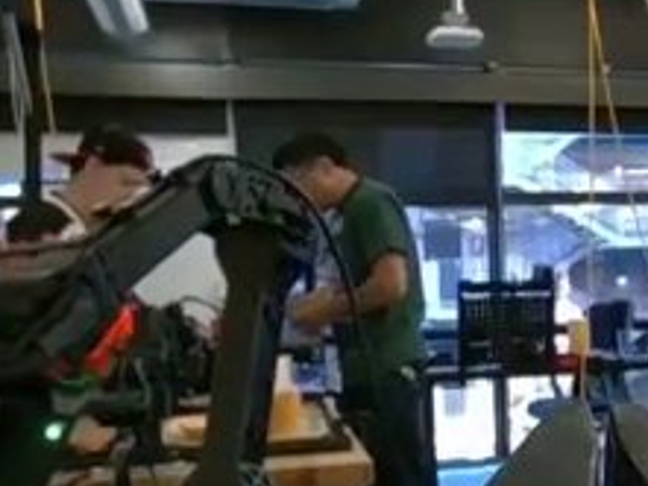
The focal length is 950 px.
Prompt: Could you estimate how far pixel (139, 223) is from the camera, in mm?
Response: Somewhere near 698 mm.

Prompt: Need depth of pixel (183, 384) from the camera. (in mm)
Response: 1931 mm or so.

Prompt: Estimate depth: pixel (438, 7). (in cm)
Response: I'd say 513.8 cm.

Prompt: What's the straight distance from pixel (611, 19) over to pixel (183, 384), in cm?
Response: Just about 398.9 cm.

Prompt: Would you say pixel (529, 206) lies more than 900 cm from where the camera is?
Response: no

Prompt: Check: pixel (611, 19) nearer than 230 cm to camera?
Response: no

